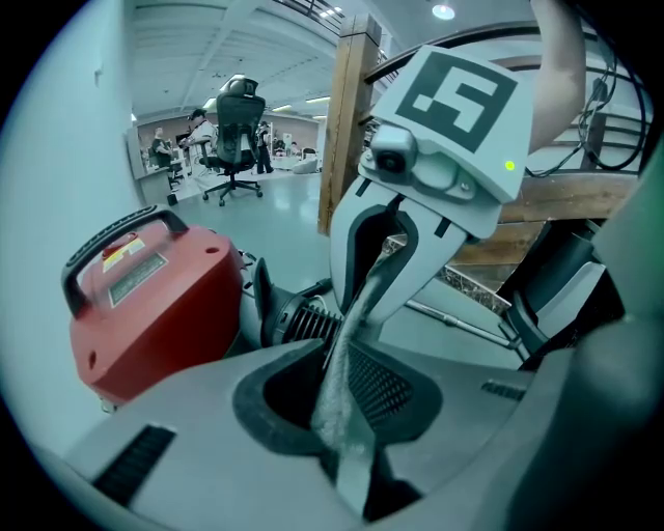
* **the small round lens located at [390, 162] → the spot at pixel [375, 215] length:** 1.6 in
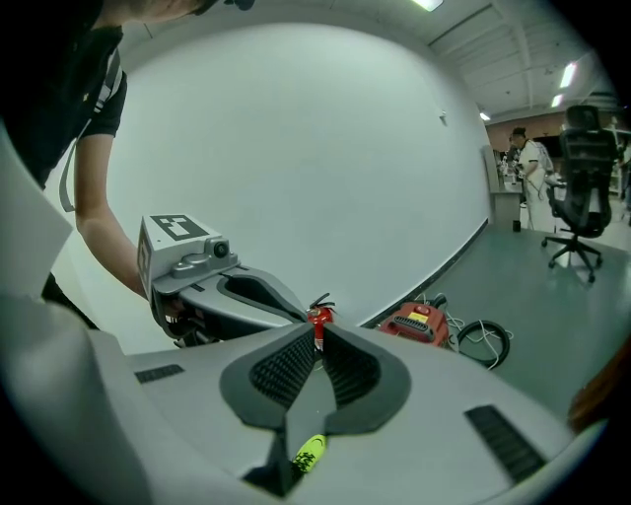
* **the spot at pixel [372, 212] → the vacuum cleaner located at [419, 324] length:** 22.4 in
